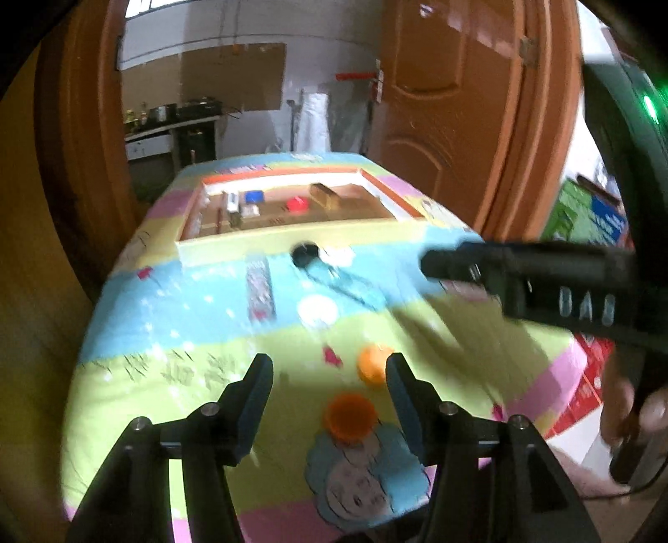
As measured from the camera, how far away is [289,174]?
421 mm

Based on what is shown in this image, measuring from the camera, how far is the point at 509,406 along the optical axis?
0.505 ft

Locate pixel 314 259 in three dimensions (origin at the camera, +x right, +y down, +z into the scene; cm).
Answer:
(-1.7, -3.3, 25.4)

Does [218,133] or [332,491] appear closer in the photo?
[332,491]

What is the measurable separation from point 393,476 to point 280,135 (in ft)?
7.837

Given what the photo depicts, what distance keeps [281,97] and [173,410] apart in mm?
2361

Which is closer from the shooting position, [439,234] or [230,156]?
[439,234]

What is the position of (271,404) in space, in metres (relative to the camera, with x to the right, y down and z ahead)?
(-0.038, 0.072, 0.151)

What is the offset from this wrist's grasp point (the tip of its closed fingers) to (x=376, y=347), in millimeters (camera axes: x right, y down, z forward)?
(33, 5, 50)

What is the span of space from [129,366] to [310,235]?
8.41 inches

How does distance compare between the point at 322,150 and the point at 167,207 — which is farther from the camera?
the point at 322,150

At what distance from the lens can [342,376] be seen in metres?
0.172

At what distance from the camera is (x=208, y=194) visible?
0.391 meters

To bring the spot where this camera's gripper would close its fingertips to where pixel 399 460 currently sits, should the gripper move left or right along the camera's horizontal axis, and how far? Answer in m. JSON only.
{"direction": "right", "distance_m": 0.042}

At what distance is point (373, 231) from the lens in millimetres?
285

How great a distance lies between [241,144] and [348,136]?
943mm

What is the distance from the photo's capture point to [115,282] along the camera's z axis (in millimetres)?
213

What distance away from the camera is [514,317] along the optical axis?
0.213ft

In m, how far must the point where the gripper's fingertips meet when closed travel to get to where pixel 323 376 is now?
0.047

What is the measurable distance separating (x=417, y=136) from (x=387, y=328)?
2.989 feet

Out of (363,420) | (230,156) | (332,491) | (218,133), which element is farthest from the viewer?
(230,156)

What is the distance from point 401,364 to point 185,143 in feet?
6.430

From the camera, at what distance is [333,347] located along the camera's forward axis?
190 mm

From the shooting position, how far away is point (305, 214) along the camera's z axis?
0.338 meters

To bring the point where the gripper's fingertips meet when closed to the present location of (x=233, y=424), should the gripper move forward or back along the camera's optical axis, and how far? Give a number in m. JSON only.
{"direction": "back", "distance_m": 0.061}

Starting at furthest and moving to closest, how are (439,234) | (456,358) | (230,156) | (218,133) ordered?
(230,156) → (218,133) → (439,234) → (456,358)

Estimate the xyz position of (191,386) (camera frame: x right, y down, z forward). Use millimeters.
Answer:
(-96, 65, 149)
